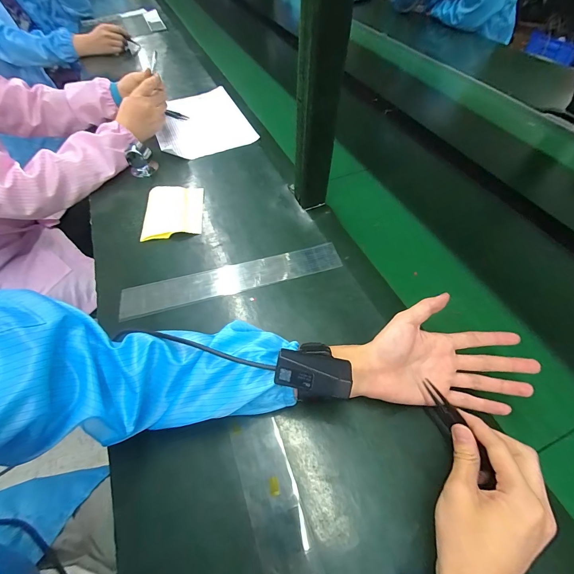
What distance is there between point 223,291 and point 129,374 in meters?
0.184

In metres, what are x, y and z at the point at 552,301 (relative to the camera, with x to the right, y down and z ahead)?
(0.423, 0.024, 0.475)

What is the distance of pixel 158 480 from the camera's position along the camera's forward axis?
0.990ft

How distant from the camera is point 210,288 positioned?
43.0 centimetres

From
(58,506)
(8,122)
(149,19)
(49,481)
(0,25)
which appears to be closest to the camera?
(58,506)

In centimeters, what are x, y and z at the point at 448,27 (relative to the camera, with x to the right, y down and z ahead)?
(68.7, -110.6, 127.3)

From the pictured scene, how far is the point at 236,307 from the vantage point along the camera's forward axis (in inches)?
16.23

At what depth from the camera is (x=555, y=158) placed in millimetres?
748

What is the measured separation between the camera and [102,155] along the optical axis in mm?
577

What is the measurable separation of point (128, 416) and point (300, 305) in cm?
23.3

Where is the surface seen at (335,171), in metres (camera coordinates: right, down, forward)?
(0.097, -0.231, 0.599)

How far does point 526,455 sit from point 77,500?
0.522 metres

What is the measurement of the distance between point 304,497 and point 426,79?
4.662 feet

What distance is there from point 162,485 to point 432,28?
1797 millimetres

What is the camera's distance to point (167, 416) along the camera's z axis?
290 mm

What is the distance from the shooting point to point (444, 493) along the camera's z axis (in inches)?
9.89

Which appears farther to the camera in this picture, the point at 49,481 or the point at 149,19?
the point at 149,19

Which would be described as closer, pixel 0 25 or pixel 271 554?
pixel 271 554

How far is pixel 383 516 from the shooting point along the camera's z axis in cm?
27.6

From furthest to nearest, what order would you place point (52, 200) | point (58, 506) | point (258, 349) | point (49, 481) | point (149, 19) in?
1. point (149, 19)
2. point (52, 200)
3. point (49, 481)
4. point (58, 506)
5. point (258, 349)

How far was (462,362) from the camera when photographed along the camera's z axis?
1.074 ft

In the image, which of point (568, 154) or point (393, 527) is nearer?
point (393, 527)

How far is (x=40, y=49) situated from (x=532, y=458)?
1638mm
